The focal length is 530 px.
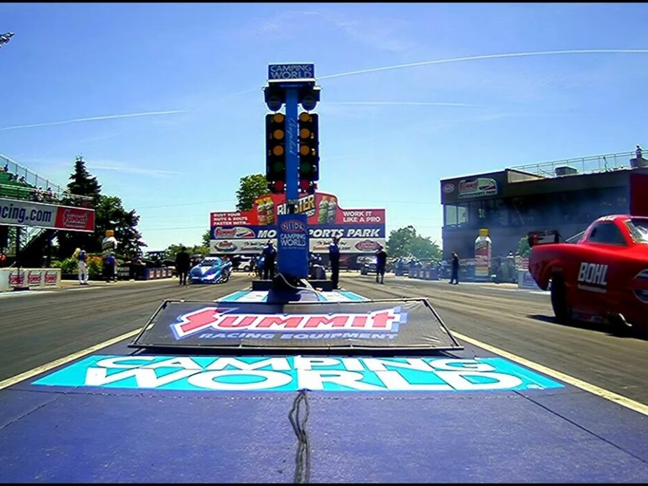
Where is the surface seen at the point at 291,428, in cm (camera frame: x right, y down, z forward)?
(-24, 133, 379)

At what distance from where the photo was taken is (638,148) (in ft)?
84.7

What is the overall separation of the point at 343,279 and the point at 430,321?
29472 mm

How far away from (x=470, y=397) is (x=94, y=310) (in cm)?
1028

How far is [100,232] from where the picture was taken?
193 ft

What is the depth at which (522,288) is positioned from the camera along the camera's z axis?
26342mm

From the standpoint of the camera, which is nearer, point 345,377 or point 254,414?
point 254,414

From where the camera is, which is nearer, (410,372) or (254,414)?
(254,414)

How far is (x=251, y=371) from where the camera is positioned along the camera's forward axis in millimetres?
5581

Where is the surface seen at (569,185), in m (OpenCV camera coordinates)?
(18.83, -4.45, 41.83)

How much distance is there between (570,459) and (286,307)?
4442 millimetres

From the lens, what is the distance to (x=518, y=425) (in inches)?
157

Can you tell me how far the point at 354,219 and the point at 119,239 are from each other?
28857 millimetres

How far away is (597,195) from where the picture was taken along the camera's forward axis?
4018cm

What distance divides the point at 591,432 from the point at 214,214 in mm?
63634

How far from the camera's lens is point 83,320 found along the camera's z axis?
1031 cm

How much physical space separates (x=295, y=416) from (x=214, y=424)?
24.4 inches

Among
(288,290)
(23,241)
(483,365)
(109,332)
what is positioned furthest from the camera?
(23,241)

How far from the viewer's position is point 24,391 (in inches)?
188

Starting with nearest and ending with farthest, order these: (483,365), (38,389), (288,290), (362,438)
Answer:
1. (362,438)
2. (38,389)
3. (483,365)
4. (288,290)

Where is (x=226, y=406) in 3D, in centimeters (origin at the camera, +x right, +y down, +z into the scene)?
(-81, 136, 435)

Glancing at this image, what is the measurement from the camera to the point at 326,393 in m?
4.75

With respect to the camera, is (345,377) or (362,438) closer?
(362,438)
